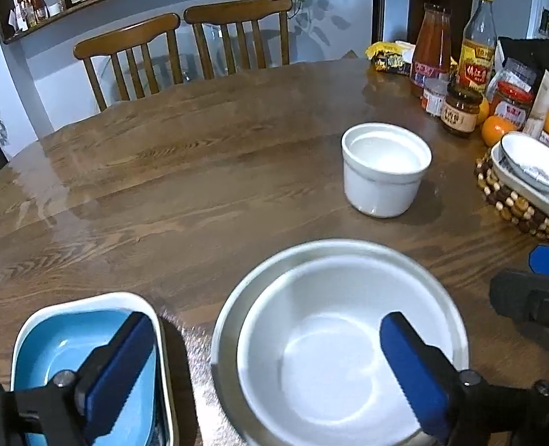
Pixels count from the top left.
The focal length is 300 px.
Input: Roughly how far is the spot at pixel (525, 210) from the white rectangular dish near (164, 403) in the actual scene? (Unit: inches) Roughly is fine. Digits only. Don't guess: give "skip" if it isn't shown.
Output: 15
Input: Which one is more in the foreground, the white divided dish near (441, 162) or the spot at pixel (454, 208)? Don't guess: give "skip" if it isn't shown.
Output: skip
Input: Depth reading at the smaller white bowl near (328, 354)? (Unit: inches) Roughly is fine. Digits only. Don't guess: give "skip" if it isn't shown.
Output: 7
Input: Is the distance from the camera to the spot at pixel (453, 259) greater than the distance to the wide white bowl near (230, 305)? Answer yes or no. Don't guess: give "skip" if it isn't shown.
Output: Yes
